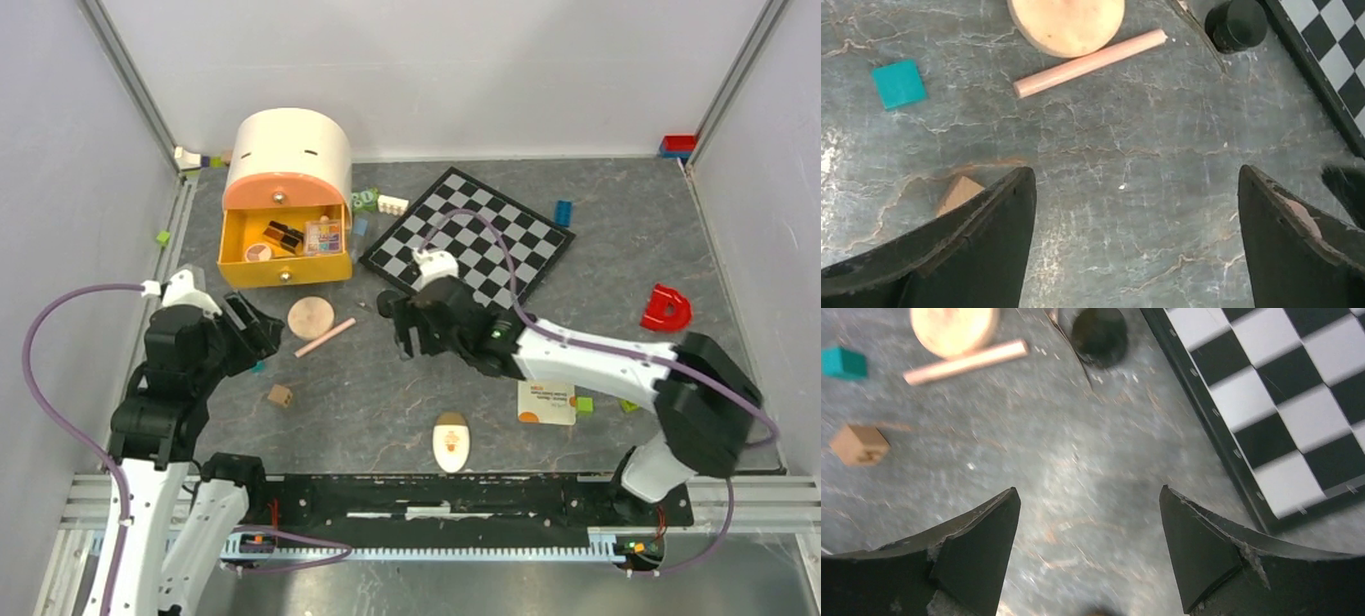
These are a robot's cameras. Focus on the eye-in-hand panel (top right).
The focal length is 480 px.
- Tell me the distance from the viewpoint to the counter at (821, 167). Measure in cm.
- 30.7 cm.
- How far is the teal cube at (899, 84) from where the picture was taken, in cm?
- 29.8 cm.
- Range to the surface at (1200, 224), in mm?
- 404 mm.
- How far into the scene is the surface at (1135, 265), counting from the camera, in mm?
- 382 mm.
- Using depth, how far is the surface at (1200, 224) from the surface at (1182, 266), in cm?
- 3.8 cm.
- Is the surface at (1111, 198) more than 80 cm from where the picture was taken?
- No.
